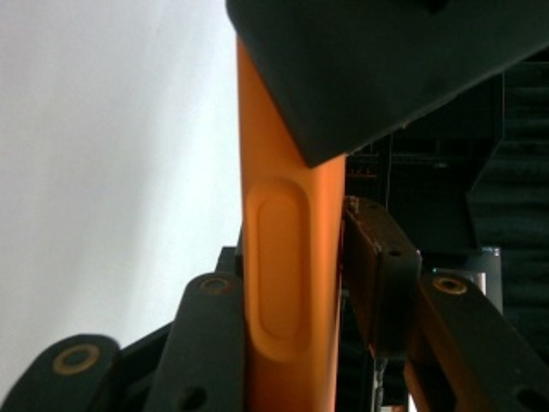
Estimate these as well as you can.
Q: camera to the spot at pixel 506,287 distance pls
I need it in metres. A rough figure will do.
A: approx. 2.0 meters
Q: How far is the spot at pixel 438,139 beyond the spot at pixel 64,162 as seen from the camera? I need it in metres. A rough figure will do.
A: approx. 1.6 meters
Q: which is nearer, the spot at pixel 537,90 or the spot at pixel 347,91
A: the spot at pixel 347,91
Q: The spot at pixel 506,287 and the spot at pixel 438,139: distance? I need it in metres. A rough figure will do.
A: approx. 0.9 meters
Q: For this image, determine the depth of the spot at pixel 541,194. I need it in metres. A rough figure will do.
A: approx. 2.1 meters
